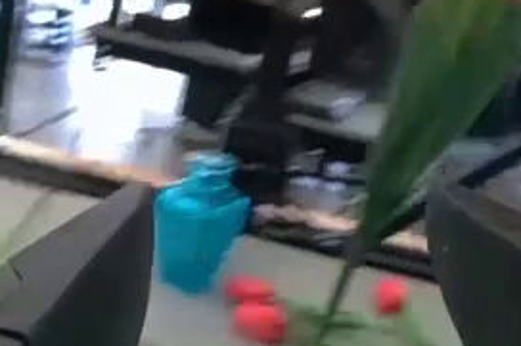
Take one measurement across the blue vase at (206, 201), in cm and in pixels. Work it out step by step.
Actual size ≈ 13.2 cm
Opposite edges: (164, 279), (230, 158)
Apparent size = √((230 - 164)² + (279 - 158)²) = 138 px
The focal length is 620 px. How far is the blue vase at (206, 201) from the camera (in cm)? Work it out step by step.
Depth = focal length × actual size / apparent size = 620 × 13.2 / 138 = 59.3 cm
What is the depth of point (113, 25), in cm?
140.1
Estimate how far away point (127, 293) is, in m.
0.089
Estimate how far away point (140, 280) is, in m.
0.096
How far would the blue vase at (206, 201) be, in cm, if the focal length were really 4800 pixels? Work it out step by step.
Depth = focal length × actual size / apparent size = 4800 × 13.2 / 138 = 459.1 cm
